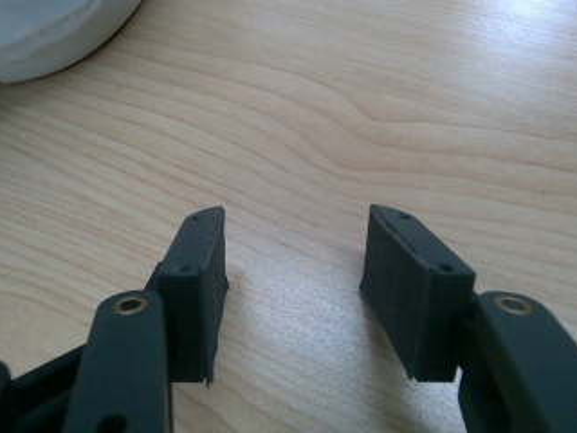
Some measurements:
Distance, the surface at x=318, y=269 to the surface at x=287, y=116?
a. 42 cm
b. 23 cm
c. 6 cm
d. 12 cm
c
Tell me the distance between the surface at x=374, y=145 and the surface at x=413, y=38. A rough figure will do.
6 cm
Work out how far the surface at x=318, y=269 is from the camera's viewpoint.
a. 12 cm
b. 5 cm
a
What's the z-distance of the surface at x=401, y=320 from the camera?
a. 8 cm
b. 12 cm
a
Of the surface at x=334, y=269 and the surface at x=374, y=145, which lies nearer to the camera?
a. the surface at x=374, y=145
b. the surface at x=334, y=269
b
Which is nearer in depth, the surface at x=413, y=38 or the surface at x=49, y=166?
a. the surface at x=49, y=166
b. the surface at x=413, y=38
a
